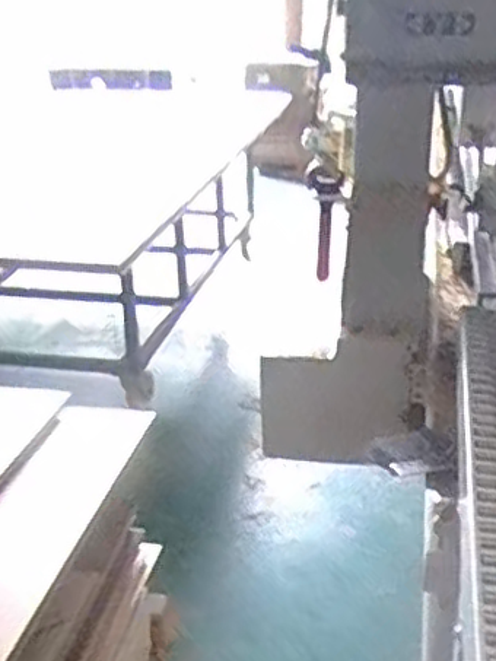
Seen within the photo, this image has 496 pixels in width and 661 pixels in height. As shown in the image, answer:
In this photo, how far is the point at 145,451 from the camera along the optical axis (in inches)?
115.45

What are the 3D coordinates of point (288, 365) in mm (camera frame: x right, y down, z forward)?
(82, 74, 1804)

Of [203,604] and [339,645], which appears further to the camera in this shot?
[203,604]

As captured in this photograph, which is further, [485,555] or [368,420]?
[368,420]

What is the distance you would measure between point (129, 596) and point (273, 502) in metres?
1.218

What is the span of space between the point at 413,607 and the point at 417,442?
3.348 feet

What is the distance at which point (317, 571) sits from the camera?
2.440 meters

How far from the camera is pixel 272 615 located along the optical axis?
7.572 feet

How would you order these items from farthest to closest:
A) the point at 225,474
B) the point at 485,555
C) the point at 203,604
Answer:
the point at 225,474
the point at 203,604
the point at 485,555

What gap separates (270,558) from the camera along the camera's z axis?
2525mm

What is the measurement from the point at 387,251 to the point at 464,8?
45.4 centimetres

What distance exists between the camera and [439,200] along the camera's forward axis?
6.801ft

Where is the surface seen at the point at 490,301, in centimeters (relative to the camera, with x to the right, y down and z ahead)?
(43.1, -5.0, 157.2)

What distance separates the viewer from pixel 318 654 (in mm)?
2145

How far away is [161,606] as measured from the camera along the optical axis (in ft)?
7.082

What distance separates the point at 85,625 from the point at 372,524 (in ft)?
4.388

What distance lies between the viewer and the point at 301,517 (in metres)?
2.653

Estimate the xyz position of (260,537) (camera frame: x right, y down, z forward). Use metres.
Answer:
(0.037, 0.624, 2.603)

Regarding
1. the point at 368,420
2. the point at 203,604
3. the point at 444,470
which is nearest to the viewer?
the point at 444,470

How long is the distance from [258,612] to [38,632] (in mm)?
1165

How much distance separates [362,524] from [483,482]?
1.570 meters

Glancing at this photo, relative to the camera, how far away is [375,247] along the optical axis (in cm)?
174.8

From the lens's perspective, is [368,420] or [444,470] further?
[368,420]
